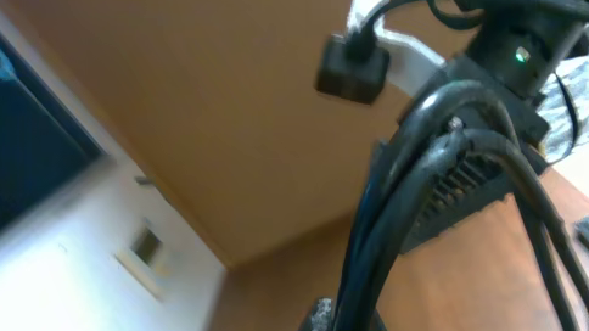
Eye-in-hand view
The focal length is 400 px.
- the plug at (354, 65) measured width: 3.8 cm.
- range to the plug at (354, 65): 23.0 cm.
